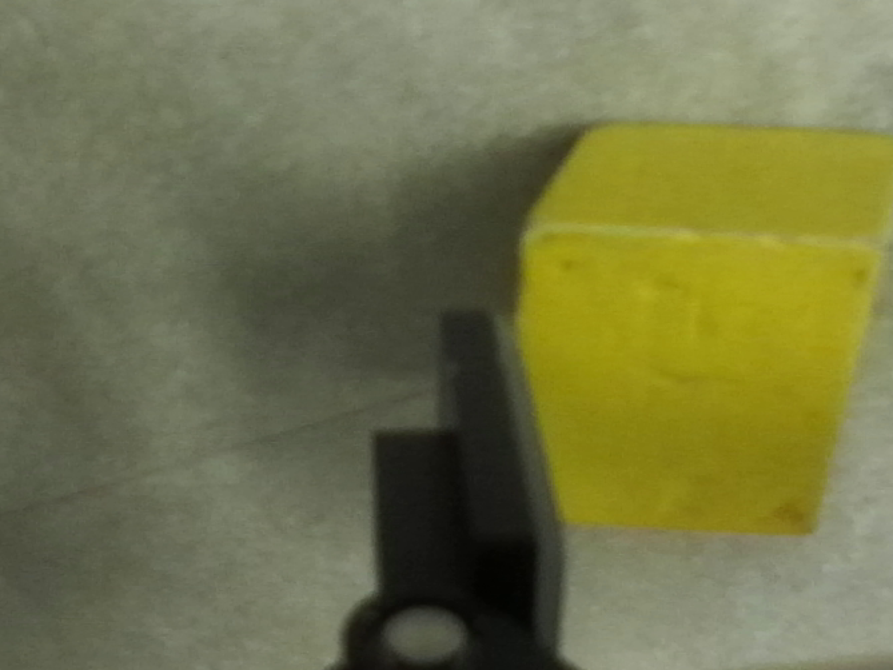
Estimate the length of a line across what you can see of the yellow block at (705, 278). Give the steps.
Real size ≈ 4.6 cm
Opposite edges: (691, 530), (715, 125)
Size in the image = sqrt((715 - 691)^2 + (530 - 125)^2) = 406 px
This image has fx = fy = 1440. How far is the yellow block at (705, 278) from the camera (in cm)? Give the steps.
Depth = focal length * real size / size in the image = 1440 * 4.6 / 406 = 16.3 cm
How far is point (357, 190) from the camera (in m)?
0.18
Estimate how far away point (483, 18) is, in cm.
16.3
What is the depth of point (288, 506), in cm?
20.3
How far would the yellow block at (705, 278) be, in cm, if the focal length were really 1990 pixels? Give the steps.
Depth = focal length * real size / size in the image = 1990 * 4.6 / 406 = 22.5 cm
